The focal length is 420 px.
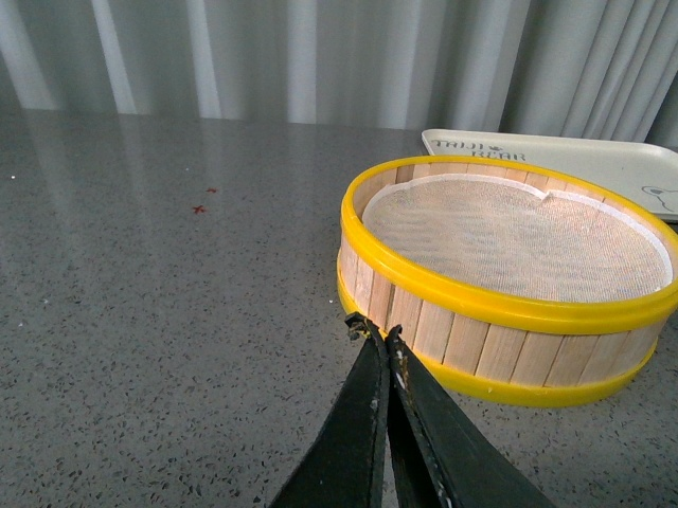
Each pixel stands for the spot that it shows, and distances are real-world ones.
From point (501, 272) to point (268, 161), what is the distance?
0.358 m

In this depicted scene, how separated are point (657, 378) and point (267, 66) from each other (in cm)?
63.2

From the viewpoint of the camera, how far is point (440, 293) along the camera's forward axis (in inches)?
8.03

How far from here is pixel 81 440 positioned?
0.628ft

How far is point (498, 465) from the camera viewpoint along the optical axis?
6.2 centimetres

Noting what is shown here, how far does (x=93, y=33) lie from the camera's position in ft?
2.074

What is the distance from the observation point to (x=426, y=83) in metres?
0.664

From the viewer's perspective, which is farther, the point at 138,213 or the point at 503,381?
the point at 138,213

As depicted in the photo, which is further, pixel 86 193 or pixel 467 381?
pixel 86 193

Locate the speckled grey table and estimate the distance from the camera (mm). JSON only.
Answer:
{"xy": [158, 286], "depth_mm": 297}

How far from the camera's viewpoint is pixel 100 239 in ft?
1.147

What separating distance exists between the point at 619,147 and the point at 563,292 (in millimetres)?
557

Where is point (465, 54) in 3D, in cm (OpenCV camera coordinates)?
(19.7, -31.9, 65.0)

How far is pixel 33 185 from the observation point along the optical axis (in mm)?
436

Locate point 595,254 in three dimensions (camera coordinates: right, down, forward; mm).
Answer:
(183, -4, 298)

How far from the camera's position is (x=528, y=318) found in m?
0.192

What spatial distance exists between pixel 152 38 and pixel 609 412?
72.4 cm

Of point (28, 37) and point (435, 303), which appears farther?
point (28, 37)

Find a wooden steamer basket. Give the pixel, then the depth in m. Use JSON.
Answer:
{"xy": [507, 264], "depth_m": 0.290}
